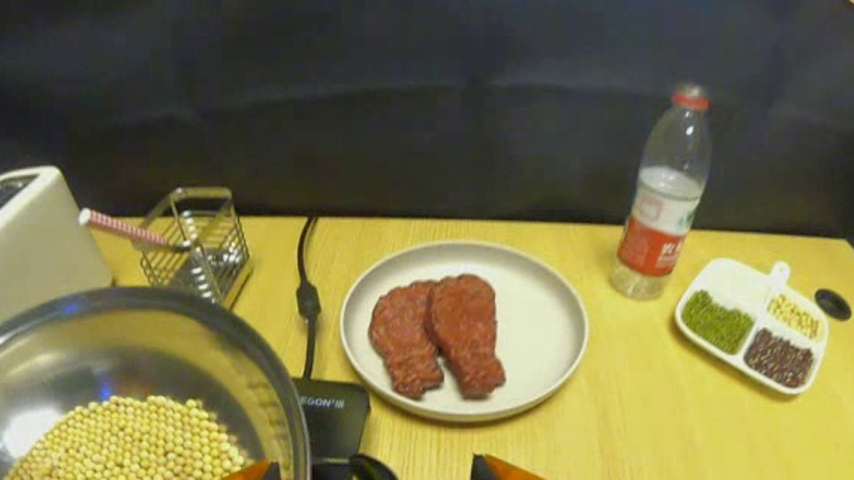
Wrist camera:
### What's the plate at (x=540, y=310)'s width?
About 8.2 inches

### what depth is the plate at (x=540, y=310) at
About 16.3 inches

